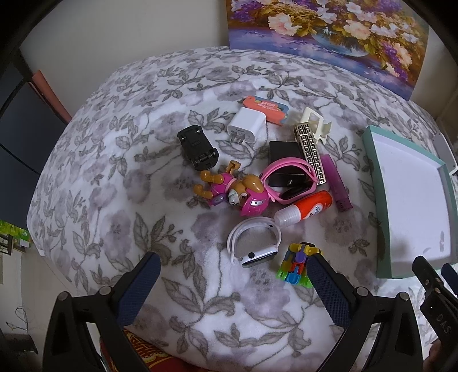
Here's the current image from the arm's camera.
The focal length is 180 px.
Question: Need depth of the orange bottle from the camera.
Answer: 16.7 cm, roughly.

Question: Of the two, the cream clip and the colourful block toy, which is closest to the camera?
Answer: The colourful block toy sits closer.

Question: distance from the pink watch at x=289, y=180 to the black toy car at x=197, y=147?
Answer: Just about 12.0 cm.

